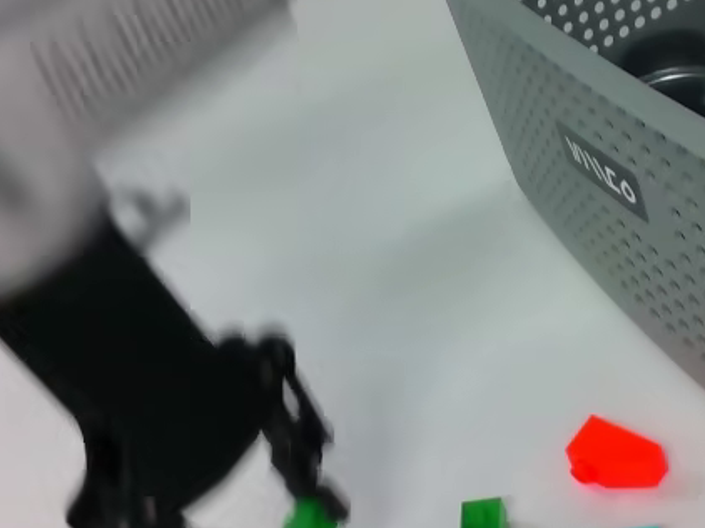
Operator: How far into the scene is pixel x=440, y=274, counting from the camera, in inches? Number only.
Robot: 19.7
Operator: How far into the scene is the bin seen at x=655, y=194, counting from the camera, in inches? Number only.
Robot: 12.6
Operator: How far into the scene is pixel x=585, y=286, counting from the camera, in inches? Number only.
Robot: 18.0
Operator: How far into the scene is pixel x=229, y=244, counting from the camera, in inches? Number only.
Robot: 23.2
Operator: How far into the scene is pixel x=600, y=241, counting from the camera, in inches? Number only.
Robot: 15.9
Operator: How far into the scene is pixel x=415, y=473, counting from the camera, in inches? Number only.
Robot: 16.5
